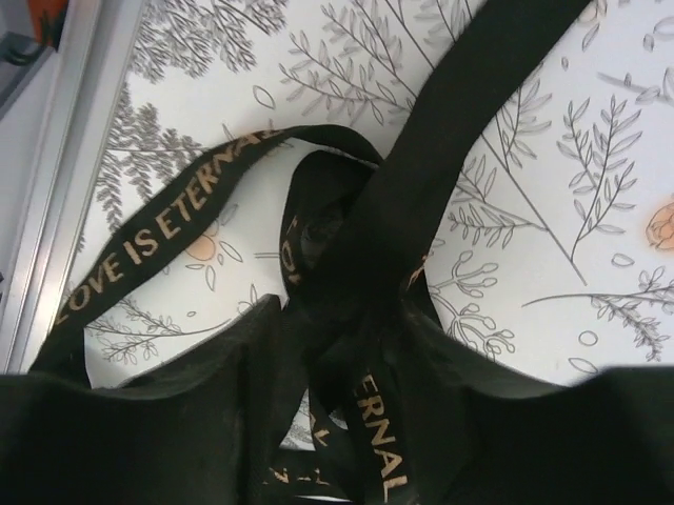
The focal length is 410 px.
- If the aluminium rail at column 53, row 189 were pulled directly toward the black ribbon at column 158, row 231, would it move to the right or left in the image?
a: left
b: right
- b: right
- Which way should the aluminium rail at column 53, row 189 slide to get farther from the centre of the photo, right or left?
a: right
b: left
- b: left
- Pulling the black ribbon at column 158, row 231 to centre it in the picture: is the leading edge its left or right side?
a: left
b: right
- b: right
